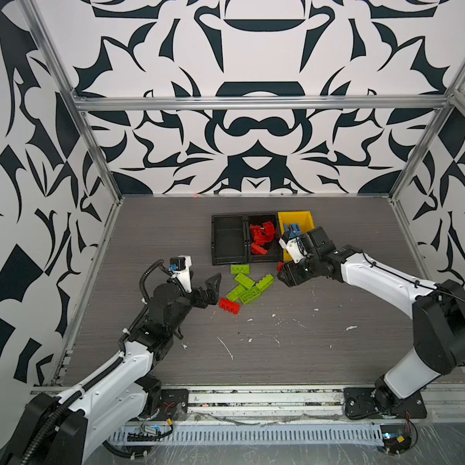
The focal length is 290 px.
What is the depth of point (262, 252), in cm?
102.4
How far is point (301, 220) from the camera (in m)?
1.08
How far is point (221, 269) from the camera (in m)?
1.01
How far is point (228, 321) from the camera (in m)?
0.91
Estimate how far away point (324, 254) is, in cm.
71.4
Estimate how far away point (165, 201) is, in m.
1.24
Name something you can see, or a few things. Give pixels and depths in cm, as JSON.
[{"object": "green lego long", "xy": [236, 293], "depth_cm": 95.3}, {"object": "green lego upside down", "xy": [248, 296], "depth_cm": 92.9}, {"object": "green lego 2x4", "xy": [248, 283], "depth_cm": 96.6}, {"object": "red lego small", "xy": [233, 308], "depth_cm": 91.4}, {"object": "green lego flat top", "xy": [235, 269], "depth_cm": 101.4}]
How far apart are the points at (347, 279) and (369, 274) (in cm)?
6.1
